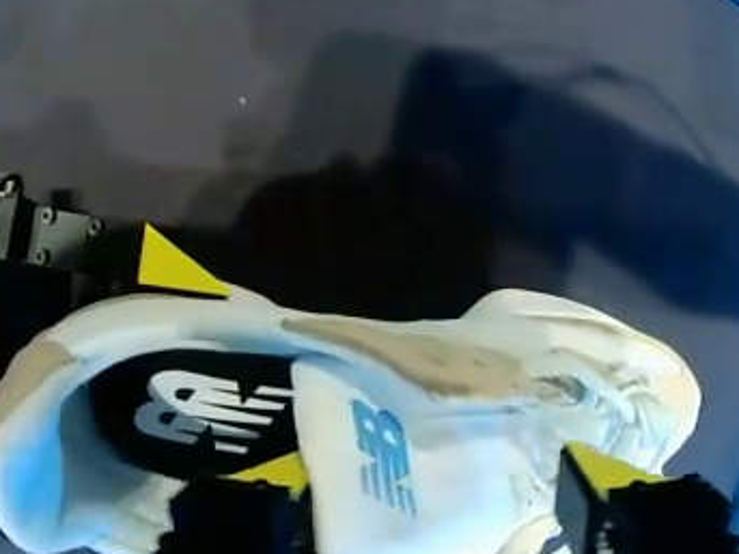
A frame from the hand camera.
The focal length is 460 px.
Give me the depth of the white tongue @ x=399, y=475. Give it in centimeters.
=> About 9.6 cm.
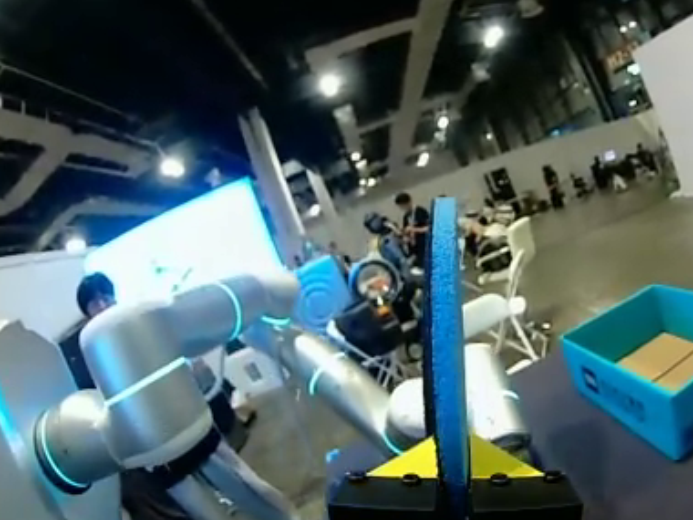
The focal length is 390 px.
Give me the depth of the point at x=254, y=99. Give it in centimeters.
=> About 589.4 cm.
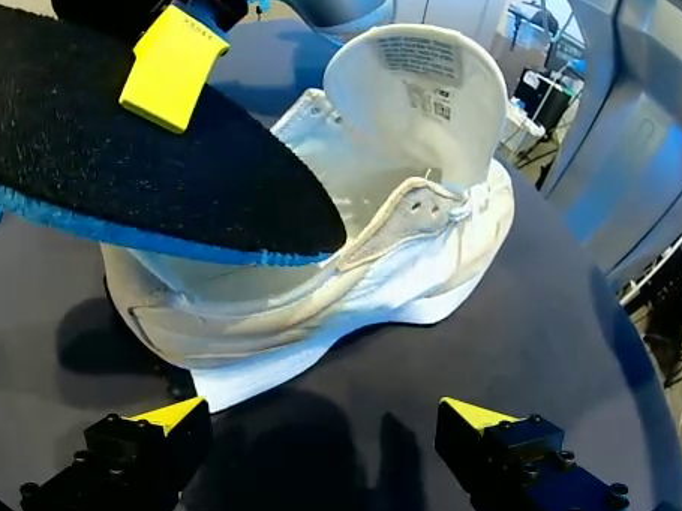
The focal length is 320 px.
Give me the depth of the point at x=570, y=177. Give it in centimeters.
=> About 55.0 cm.
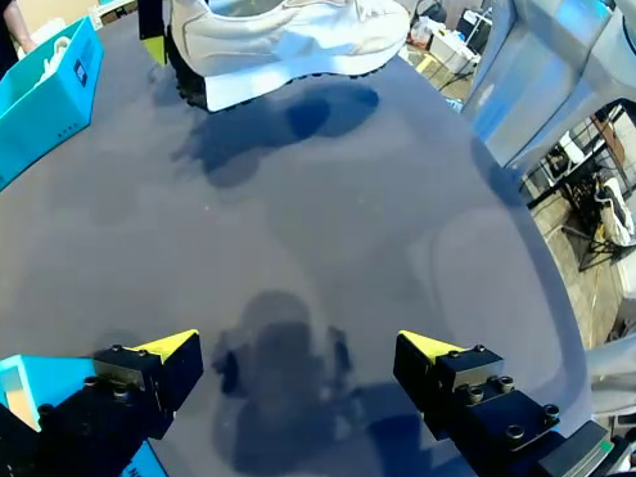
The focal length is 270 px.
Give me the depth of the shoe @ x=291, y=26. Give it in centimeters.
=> About 17.0 cm.
